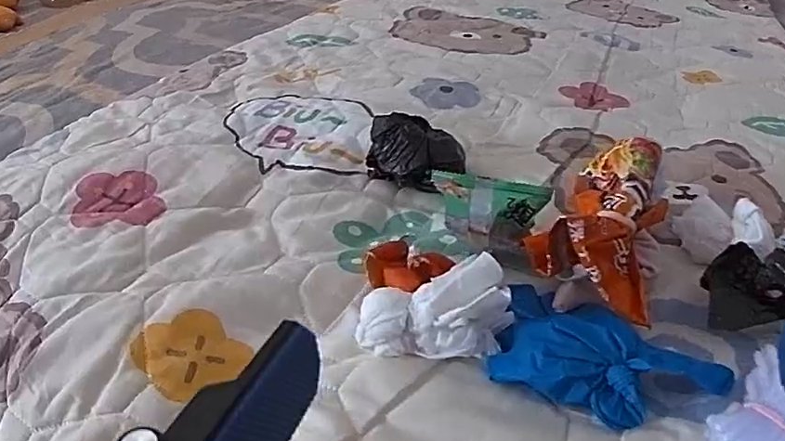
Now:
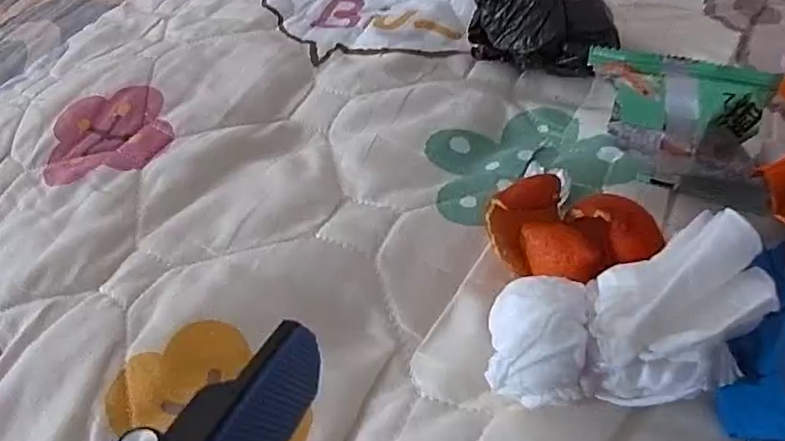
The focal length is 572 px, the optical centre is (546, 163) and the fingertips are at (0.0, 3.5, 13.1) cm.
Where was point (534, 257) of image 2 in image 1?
[388, 282]
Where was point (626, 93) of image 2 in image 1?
[450, 198]
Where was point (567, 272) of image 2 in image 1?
[403, 288]
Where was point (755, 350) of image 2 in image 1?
[511, 338]
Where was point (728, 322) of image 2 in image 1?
[482, 309]
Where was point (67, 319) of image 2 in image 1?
[100, 305]
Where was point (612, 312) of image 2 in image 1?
[418, 299]
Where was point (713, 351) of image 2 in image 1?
[481, 333]
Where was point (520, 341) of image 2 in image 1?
[372, 312]
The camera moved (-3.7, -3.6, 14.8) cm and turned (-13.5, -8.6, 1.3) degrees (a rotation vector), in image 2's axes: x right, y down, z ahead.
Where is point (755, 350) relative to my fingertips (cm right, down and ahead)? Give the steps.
Match in image 1: (511, 338)
Lens distortion: too large to triangulate
Depth ≈ 15.9 cm
Right of the camera ≈ 6.4 cm
Down from the camera ≈ 5.7 cm
From the fingertips = (right, down, depth) - fingertips = (6.4, 5.7, 15.9) - (0.0, 3.5, 13.1) = (6.4, 2.2, 2.8) cm
Is that point where the fingertips would close? no
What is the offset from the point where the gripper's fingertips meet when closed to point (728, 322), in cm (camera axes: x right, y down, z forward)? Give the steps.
Match in image 1: (482, 309)
Lens distortion: too large to triangulate
Depth ≈ 14.3 cm
Right of the camera ≈ 4.9 cm
Down from the camera ≈ 4.2 cm
From the fingertips = (right, down, depth) - fingertips = (4.9, 4.2, 14.3) - (0.0, 3.5, 13.1) = (4.9, 0.7, 1.2) cm
Is that point where the fingertips would close? maybe
